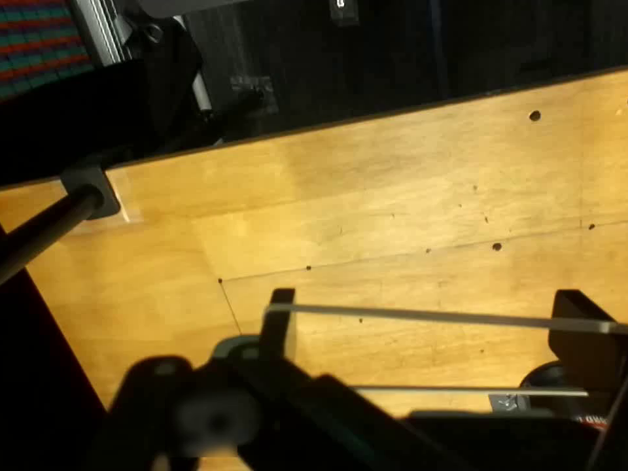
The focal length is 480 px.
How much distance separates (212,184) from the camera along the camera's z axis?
498mm

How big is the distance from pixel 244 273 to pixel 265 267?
27 millimetres

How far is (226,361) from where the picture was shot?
114 mm

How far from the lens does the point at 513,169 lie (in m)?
0.45

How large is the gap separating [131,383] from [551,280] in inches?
19.08

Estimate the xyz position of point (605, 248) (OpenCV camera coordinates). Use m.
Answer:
(0.291, 0.013, 0.468)

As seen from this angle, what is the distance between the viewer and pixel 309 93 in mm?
1327

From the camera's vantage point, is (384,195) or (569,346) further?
(384,195)

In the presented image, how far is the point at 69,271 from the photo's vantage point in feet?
1.90

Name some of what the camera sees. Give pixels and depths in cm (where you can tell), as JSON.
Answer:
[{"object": "dark pole", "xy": [12, 255], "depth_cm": 40.4}, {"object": "elastic rubber", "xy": [437, 316]}]

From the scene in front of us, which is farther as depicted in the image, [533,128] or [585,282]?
[585,282]

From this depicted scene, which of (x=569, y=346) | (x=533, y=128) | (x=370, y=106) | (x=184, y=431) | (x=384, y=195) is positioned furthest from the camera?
(x=370, y=106)

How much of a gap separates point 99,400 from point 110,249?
25.6cm

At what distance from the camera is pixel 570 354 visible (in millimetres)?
144

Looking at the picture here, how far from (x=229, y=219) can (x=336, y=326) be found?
0.17 meters

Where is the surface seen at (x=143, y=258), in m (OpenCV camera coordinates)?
(-0.193, 0.026, 0.553)

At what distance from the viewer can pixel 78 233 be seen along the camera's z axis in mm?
553

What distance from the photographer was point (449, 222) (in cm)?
47.9
